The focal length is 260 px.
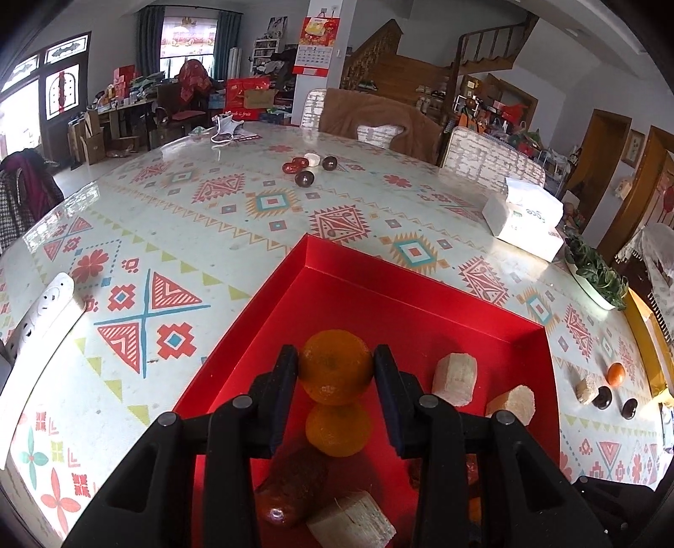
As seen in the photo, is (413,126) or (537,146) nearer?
(413,126)

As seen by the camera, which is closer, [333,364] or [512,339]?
[333,364]

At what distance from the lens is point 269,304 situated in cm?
17.6

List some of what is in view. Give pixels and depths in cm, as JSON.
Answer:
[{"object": "orange", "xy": [335, 366], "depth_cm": 10.7}, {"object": "dark red date", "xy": [291, 489], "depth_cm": 8.6}, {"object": "red tray", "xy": [421, 304], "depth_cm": 20.7}]

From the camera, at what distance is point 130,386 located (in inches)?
4.83

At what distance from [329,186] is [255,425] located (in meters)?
0.349

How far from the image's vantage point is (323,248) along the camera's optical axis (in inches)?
8.18

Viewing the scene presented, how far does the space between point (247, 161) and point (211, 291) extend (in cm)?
30.4

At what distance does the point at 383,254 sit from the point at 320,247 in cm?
8.3

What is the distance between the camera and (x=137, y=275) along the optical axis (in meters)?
0.187

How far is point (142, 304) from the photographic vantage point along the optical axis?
16.9 centimetres

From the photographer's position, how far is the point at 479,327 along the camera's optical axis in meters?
0.201

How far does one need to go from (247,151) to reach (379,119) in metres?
0.494

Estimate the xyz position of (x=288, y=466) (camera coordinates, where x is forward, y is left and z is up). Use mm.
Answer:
(98, 22, -85)

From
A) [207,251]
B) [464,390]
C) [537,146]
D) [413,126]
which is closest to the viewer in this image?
[464,390]

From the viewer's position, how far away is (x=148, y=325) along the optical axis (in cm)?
15.8

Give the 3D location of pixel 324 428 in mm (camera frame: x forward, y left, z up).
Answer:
(110, 5, -69)

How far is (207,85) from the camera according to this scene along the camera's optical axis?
2193 millimetres
